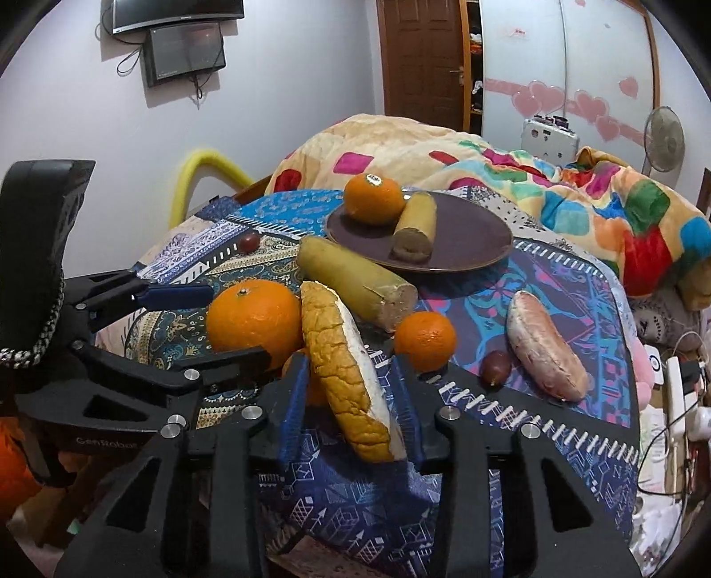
Input: Width of the yellow-crusted bread slice please.
Output: 2.3 centimeters
Input: What is the distance between the camera and the pinkish bun?
Output: 13.3 centimeters
Input: What distance is the yellow-crusted bread slice from the camera at?
Output: 10.6 centimeters
